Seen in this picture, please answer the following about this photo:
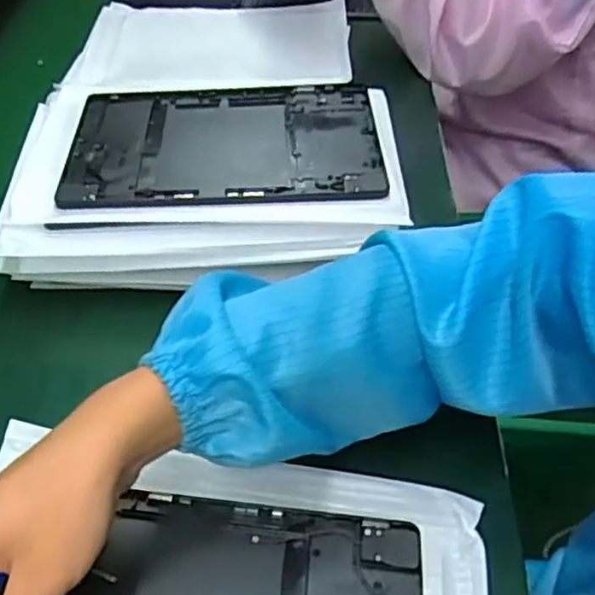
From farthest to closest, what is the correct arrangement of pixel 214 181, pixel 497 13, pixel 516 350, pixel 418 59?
pixel 418 59 → pixel 497 13 → pixel 214 181 → pixel 516 350

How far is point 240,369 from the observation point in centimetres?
29.8

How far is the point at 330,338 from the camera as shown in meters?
0.33

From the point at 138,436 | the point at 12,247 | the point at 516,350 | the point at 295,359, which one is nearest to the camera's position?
the point at 138,436

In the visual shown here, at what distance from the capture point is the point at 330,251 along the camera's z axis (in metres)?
0.47

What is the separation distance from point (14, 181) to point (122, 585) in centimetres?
29.9

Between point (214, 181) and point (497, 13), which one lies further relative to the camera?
point (497, 13)

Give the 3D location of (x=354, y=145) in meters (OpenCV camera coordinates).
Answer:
(0.041, -0.114, 0.529)

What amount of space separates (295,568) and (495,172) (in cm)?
64.2

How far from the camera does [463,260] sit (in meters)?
0.35

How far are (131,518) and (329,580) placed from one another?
0.11 metres

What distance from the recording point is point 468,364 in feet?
1.15

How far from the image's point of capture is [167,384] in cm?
30.2

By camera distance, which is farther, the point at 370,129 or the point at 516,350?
the point at 370,129

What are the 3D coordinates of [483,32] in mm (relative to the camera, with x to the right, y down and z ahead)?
(166, -241, 664)

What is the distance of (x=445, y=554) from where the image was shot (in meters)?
0.36

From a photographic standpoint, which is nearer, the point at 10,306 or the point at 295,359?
the point at 295,359

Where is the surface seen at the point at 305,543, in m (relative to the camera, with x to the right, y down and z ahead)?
(0.003, 0.133, 0.362)

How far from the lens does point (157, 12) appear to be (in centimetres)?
78.7

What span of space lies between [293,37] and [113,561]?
0.65m

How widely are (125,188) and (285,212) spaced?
0.394 feet

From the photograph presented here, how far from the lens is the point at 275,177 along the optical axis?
49.5 cm

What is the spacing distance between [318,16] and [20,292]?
489 mm
